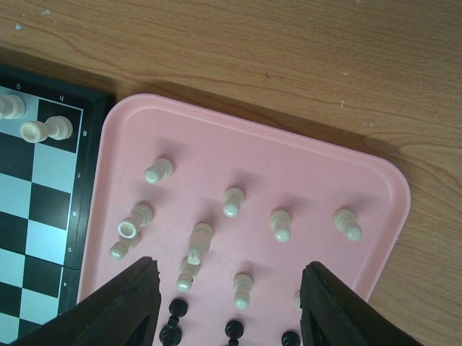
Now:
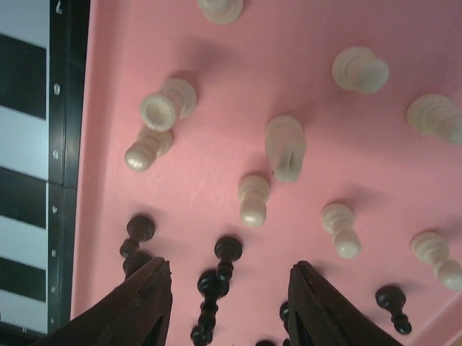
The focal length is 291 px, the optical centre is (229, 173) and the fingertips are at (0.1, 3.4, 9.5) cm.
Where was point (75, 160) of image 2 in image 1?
[81, 253]
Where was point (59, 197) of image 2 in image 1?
[69, 275]
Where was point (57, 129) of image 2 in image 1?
[72, 235]
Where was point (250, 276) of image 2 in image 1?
[196, 328]
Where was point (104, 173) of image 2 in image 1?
[98, 260]
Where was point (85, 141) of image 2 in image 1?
[87, 242]
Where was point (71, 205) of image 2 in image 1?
[76, 281]
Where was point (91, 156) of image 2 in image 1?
[90, 251]
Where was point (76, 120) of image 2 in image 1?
[83, 230]
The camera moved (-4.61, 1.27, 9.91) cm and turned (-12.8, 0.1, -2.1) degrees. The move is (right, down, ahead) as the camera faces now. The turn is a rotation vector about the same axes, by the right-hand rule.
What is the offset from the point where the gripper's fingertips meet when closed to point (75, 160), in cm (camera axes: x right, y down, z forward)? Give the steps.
Match in image 1: (81, 253)
Lens distortion: small, but the shift is too small to rely on once the turn is undone
Depth ≈ 13.6 cm
Right of the camera = (x - centre x) · depth / focal length = (75 - 229) · 13.6 / 291 = -7.2 cm
Down from the camera = (y - centre y) · depth / focal length = (160 - 173) · 13.6 / 291 = -0.6 cm
Offset = (right, down, depth) - fingertips = (-7.2, -0.6, 13.6) - (0.1, 3.4, 9.5) = (-7.3, -4.0, 4.1) cm
Would the fingertips close on that exact spot? no
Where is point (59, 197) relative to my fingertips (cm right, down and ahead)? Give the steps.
Match in image 1: (69, 275)
Lens distortion: small, but the shift is too small to rely on once the turn is undone
Depth ≈ 14.6 cm
Right of the camera = (x - centre x) · depth / focal length = (59 - 229) · 14.6 / 291 = -8.5 cm
Down from the camera = (y - centre y) · depth / focal length = (197 - 173) · 14.6 / 291 = 1.2 cm
Offset = (right, down, depth) - fingertips = (-8.5, 1.2, 14.6) - (0.1, 3.4, 9.5) = (-8.6, -2.2, 5.1) cm
Would the fingertips close on that exact spot? no
